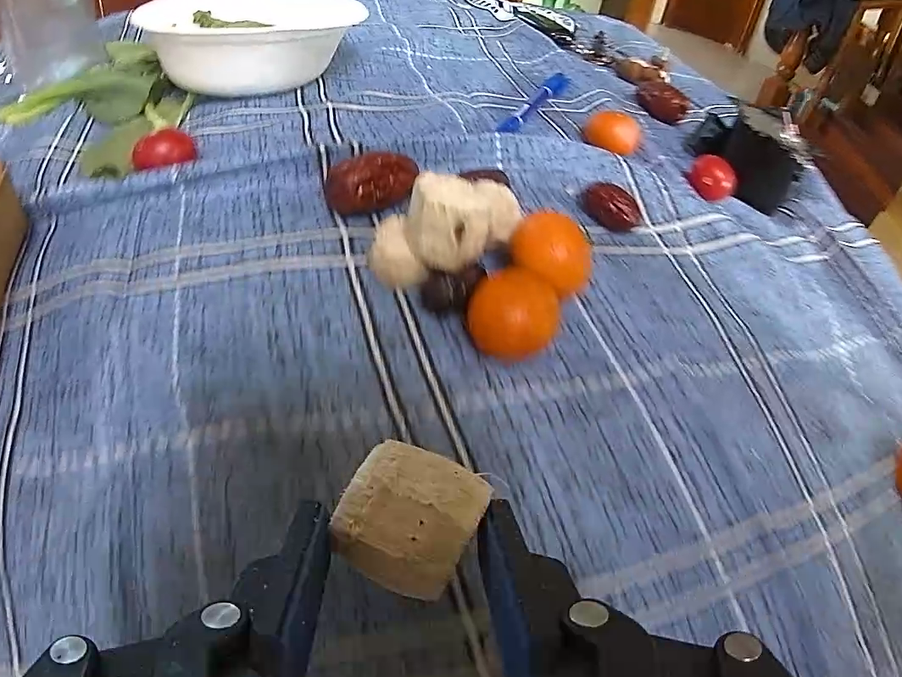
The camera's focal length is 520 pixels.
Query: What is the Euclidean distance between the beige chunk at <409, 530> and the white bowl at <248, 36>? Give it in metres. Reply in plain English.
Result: 0.258m
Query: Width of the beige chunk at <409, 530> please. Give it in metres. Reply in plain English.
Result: Roughly 0.030m.
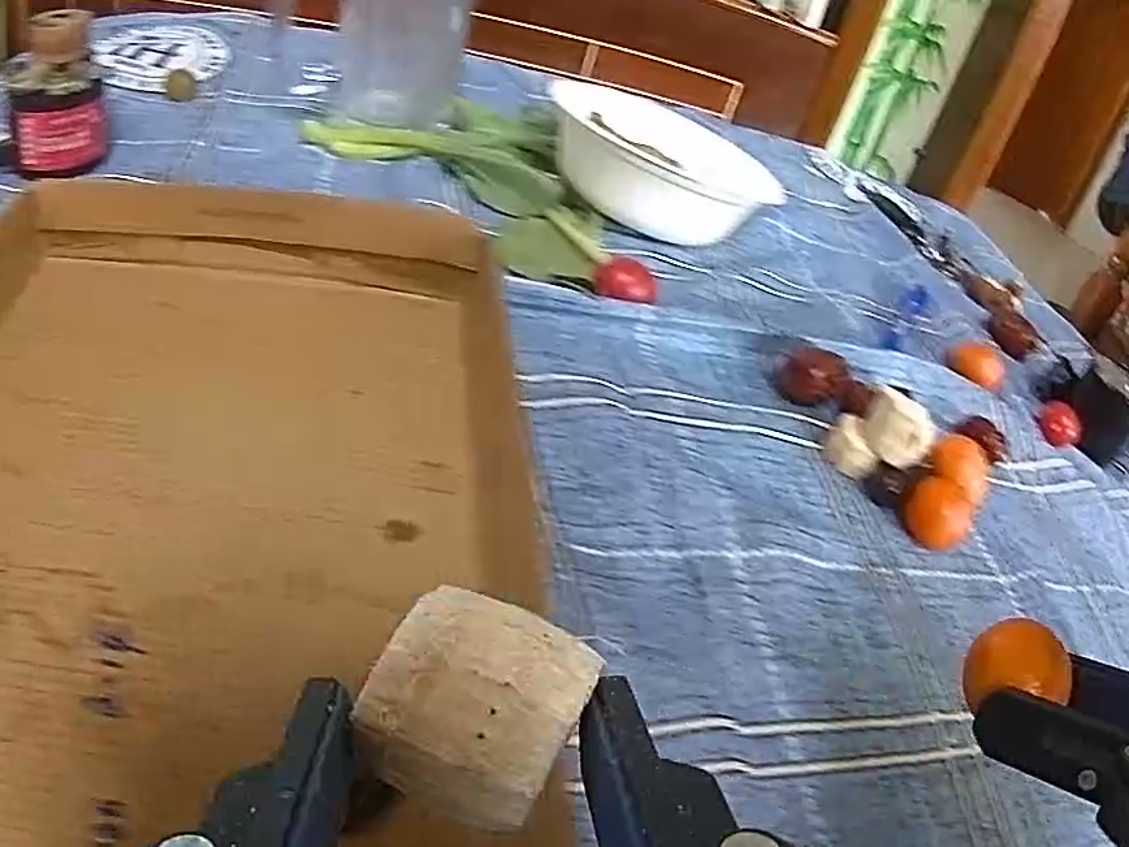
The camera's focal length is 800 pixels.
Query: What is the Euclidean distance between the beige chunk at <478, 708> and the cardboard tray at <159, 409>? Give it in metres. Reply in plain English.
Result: 0.202m
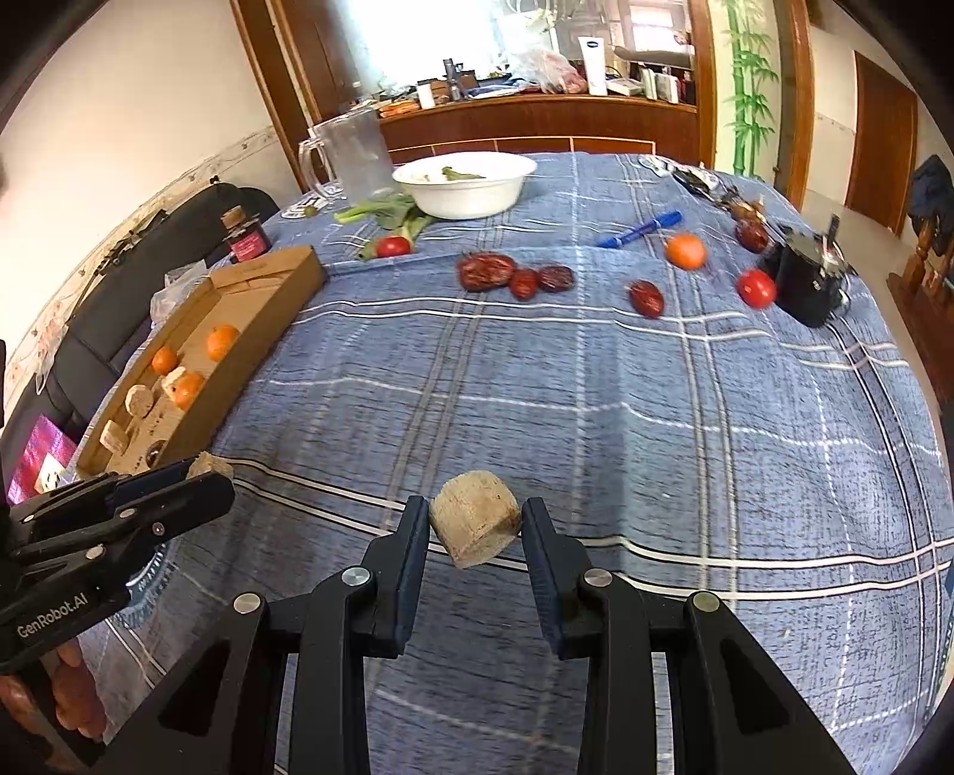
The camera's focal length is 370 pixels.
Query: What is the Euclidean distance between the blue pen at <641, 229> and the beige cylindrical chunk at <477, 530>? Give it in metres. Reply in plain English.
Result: 0.308m
